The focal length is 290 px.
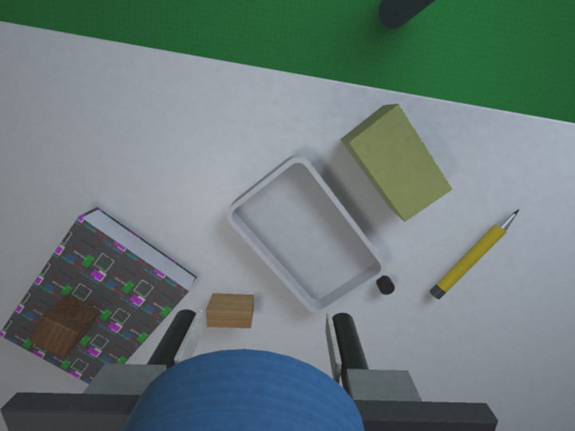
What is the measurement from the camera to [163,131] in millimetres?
302

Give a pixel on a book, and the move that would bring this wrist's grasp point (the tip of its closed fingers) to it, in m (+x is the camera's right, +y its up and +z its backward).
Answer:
[107,285], offset (-0.194, -0.033, -0.198)

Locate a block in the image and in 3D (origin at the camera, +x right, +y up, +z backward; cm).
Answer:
(396,161), at (10.2, 5.0, -26.8)

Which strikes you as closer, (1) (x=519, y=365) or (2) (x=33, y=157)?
(2) (x=33, y=157)

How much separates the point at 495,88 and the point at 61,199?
42.00 inches

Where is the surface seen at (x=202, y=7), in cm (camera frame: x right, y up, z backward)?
(-22.9, 56.0, -77.5)

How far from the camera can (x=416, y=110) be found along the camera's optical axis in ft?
0.968

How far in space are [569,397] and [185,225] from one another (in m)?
0.603

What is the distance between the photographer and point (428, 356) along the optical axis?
402 millimetres

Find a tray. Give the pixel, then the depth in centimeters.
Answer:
[306, 235], 33.8 centimeters

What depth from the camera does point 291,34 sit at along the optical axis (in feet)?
2.613

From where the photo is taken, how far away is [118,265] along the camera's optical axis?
0.318 m

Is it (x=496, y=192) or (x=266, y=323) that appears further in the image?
(x=266, y=323)

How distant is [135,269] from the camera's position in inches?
12.59

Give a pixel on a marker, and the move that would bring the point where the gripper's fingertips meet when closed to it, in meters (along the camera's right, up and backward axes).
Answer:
(472, 256), offset (0.226, -0.001, -0.208)

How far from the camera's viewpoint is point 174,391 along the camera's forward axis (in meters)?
0.062

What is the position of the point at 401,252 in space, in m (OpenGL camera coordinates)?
(0.138, -0.045, -0.349)

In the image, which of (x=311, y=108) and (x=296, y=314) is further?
(x=296, y=314)

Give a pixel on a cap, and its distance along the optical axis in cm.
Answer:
(385,285), 34.7 cm

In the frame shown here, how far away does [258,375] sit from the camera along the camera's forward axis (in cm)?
6.3

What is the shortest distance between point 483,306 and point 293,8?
823mm

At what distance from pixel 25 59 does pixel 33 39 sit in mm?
21
